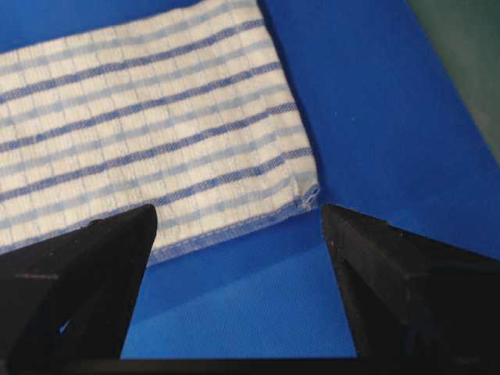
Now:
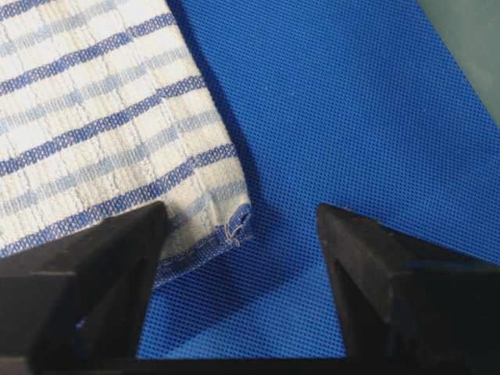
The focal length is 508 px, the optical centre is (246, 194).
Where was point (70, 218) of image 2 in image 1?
[206, 181]
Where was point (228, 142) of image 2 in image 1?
[308, 146]
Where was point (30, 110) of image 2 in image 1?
[187, 114]
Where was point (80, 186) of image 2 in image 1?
[213, 162]
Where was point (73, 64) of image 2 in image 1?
[215, 88]
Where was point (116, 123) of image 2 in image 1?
[239, 127]
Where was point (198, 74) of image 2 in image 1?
[293, 101]
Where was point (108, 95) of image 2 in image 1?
[235, 109]
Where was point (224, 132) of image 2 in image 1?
[306, 139]
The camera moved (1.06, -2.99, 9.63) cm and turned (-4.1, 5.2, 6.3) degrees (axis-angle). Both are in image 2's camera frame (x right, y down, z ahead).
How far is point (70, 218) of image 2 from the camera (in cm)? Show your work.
In image 1: (206, 181)
Lens distortion: small
Corrected for the turn = (206, 181) rotated by (4.1, -5.2, -6.3) degrees = (156, 151)
Shift in x = 156 - 70 = 86 px
Pixels from centre = 156 - 246 = -90 px
Depth = (focal length * move right - pixels from centre * move ahead) / shift = (508 * 1.06 - (-90) * 9.63) / 86 = (538.48 - (-866.7)) / 86 = 1405.18 / 86 = 16.3 cm
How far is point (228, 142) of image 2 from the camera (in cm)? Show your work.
In image 1: (308, 146)
Lens distortion: small
Corrected for the turn = (308, 146) rotated by (4.1, -5.2, -6.3) degrees = (254, 105)
Shift in y = 105 - 142 = -37 px
Pixels from centre = 105 - 194 = -89 px
Depth = (focal length * move down - pixels from centre * move ahead) / shift = (508 * (-2.99) - (-89) * 9.63) / (-37) = (-1518.92 - (-857.07)) / (-37) = -661.85 / (-37) = 17.9 cm
